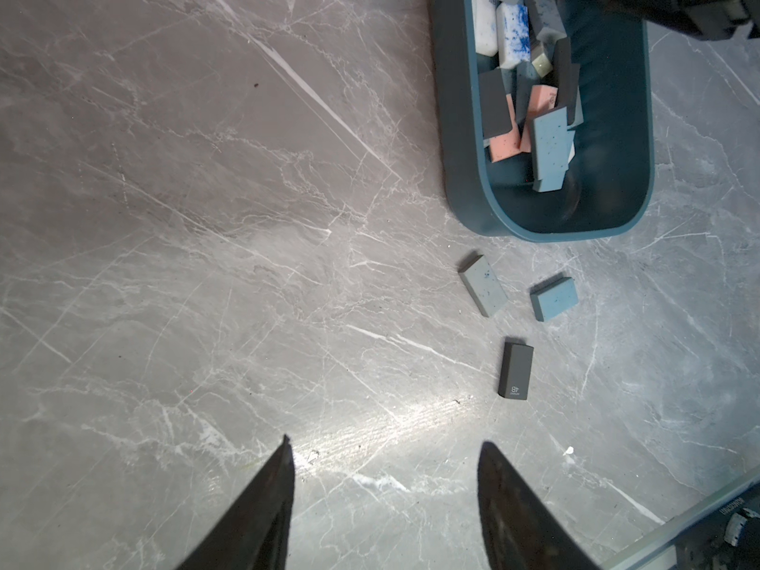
Which way, right or left, should the black eraser at (516, 369) be shifted to be centred horizontally in the image? -> left
Given the location of the speckled blue eraser at (483, 286), what camera-frame translation (left/right, up/down, forward/back) would bring the black eraser at (516, 369) to it? Give it in cm. Use signs: + is right and down and forward. -> -3.2, -6.8, -1.2
Quick one: is the shorter blue eraser at (554, 298) right or left of the gripper in the frame? -> right
